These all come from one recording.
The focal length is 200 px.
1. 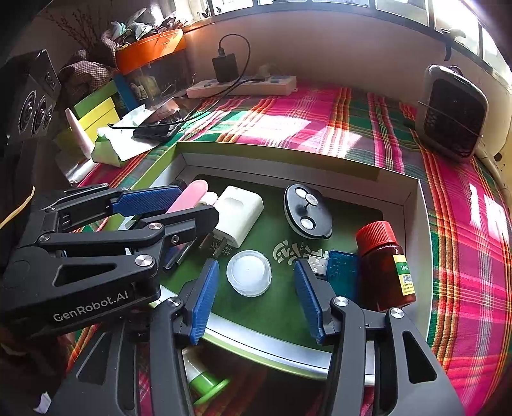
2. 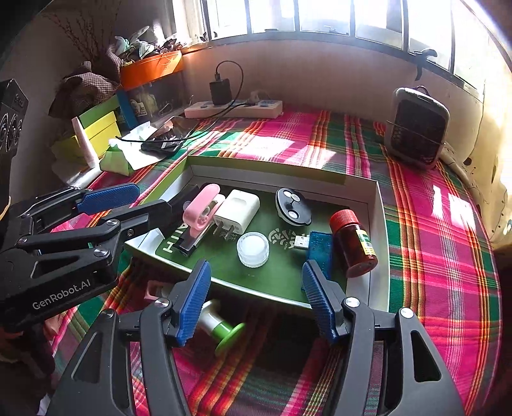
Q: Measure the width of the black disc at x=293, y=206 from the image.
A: I'd estimate 1.8 inches.
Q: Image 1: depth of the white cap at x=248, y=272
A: Roughly 4.6 inches.
